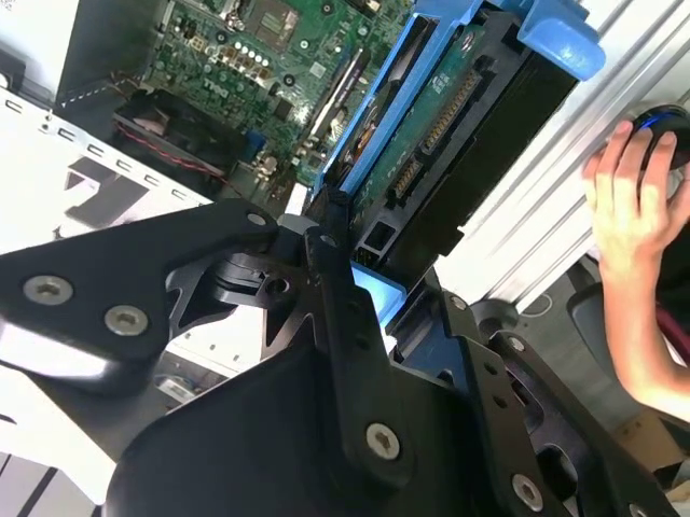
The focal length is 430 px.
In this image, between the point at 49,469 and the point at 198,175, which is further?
the point at 49,469

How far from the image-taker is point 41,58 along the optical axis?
294mm

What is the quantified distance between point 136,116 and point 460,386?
13.04 inches

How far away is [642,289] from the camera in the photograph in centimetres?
51.7

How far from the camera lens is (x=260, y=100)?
0.438 meters

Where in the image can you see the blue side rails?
(372, 97)

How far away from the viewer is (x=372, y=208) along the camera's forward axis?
128 millimetres

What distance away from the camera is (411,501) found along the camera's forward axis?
63 mm

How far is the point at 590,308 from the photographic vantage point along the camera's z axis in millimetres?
621

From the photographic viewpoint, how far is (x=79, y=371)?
0.062 m

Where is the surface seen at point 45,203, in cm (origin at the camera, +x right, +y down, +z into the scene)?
(-37.6, -6.8, 53.5)

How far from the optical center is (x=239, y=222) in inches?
4.08

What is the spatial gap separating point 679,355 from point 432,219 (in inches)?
38.77

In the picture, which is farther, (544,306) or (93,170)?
(544,306)

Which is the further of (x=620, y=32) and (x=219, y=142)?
(x=620, y=32)

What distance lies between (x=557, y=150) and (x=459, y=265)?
177 mm

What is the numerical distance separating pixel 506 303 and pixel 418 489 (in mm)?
558

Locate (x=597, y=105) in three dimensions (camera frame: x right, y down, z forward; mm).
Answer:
(267, -159, 444)
